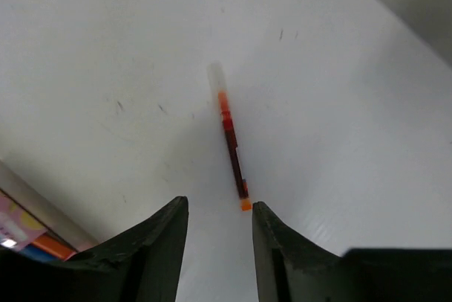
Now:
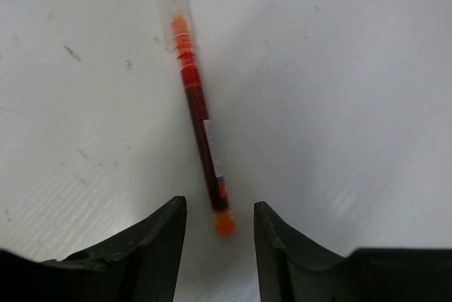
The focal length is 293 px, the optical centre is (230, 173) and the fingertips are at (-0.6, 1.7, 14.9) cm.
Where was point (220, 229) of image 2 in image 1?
[244, 208]
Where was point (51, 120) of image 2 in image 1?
[150, 145]
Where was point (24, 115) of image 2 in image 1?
[135, 143]
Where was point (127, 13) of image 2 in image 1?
[193, 89]
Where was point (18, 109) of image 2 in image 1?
[132, 139]
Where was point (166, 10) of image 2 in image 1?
[215, 88]
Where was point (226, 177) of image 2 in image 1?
[248, 179]
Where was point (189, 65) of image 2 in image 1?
[227, 118]
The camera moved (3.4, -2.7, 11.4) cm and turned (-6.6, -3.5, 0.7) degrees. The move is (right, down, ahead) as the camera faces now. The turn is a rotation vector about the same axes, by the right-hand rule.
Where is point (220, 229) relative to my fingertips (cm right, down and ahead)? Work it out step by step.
Same point in image 1: (244, 208)
Lens distortion: small
Without the rotation = (244, 208) rotated by (6.6, 3.5, -0.7) degrees = (262, 174)
Shift in y = 174 - 229 = -55 px
Pixels from centre = 174 - 173 = 1 px
Depth = (focal length × move down - pixels from centre × move ahead) / shift = (293 × (-2.7) - 1 × 11.4) / (-55) = (-791.1 - 11.4) / (-55) = -802.5 / (-55) = 14.6 cm
Right of the camera = (x - centre x) × depth / focal length = (220 - 230) × 14.6 / 293 = -0.5 cm
Down from the camera = (y - centre y) × depth / focal length = (229 - 173) × 14.6 / 293 = 2.8 cm
Offset = (right, down, depth) - fingertips = (-0.5, 2.8, 14.6) - (-0.6, 1.7, 14.9) = (0.1, 1.1, -0.3) cm
If I closed now, would that point be between the fingertips? yes
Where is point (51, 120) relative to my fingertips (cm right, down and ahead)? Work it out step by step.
Same point in image 1: (150, 145)
Lens distortion: small
Without the rotation = (150, 145) rotated by (6.6, 3.5, -0.7) degrees = (167, 112)
Shift in x = 167 - 51 = 116 px
Pixels from centre = 167 - 230 = -63 px
Depth = (focal length × move right - pixels from centre × move ahead) / shift = (293 × 3.4 - (-63) × 11.4) / 116 = (996.2 - (-718.2)) / 116 = 1714.4 / 116 = 14.8 cm
Right of the camera = (x - centre x) × depth / focal length = (51 - 230) × 14.8 / 293 = -9.0 cm
Down from the camera = (y - centre y) × depth / focal length = (120 - 173) × 14.8 / 293 = -2.7 cm
Offset = (right, down, depth) - fingertips = (-9.0, -2.7, 14.8) - (-0.6, 1.7, 14.9) = (-8.4, -4.4, -0.1) cm
If I closed now, would that point be between the fingertips? no
